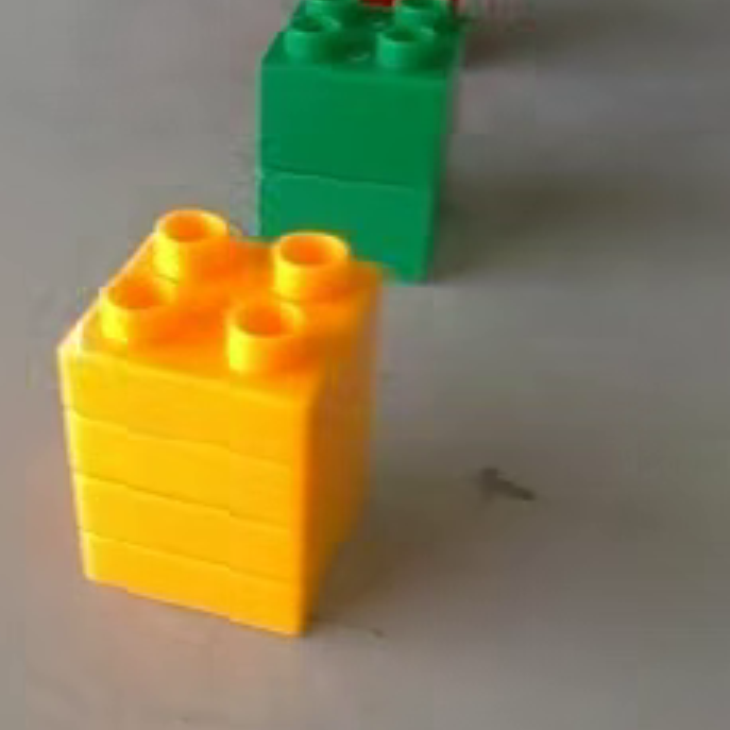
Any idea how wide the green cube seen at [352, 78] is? About 0.032 m
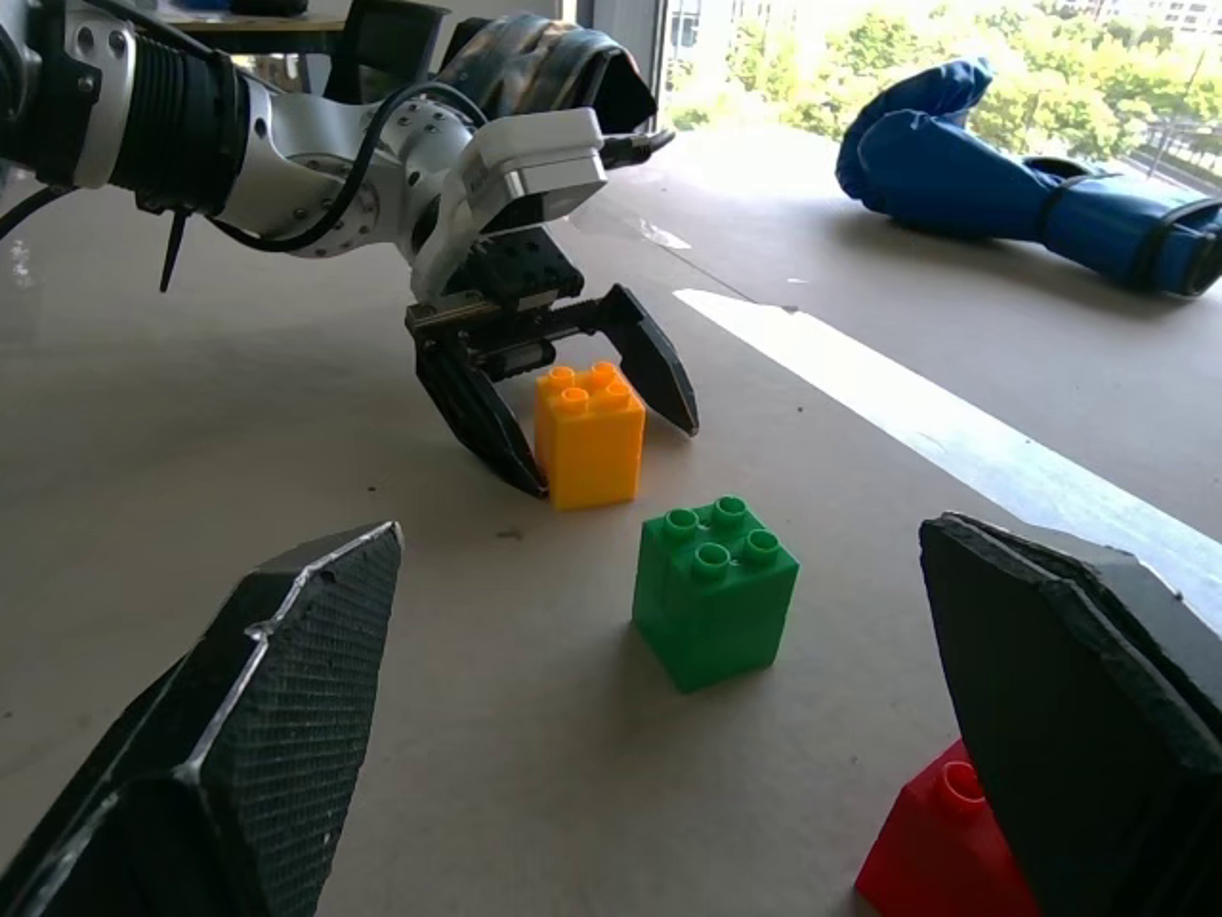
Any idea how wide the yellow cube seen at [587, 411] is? About 0.037 m
